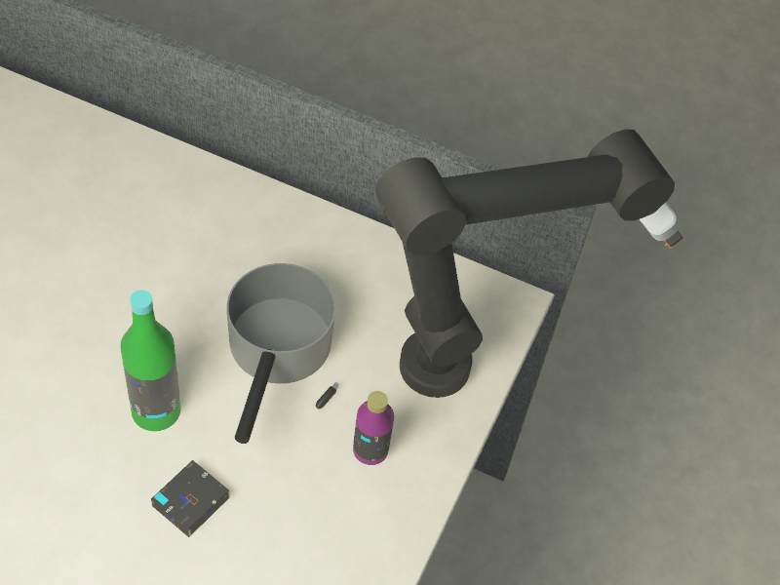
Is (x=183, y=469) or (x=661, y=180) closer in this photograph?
(x=661, y=180)

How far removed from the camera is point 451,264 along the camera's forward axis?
179.5 centimetres

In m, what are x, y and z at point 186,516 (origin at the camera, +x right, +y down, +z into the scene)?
(-0.295, 0.324, 1.869)

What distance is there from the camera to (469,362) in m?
2.05

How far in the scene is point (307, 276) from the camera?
2.07 m

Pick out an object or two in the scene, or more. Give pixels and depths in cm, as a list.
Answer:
- plug (327, 396): 202.0 cm
- box (190, 498): 188.5 cm

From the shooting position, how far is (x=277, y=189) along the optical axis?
2.27 metres

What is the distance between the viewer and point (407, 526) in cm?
191.7

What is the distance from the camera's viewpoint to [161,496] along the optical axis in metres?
1.88

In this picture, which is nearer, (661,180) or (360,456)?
(661,180)

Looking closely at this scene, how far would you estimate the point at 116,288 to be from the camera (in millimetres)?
2121

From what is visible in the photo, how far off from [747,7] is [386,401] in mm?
2535

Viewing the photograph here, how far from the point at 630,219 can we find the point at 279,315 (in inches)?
24.29

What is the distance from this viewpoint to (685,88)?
3.69m

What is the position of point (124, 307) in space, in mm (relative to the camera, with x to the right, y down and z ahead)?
(-433, 25, 2100)

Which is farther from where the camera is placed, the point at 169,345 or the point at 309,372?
the point at 309,372

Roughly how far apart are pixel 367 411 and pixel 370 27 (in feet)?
6.81

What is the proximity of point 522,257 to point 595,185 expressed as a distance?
0.55m
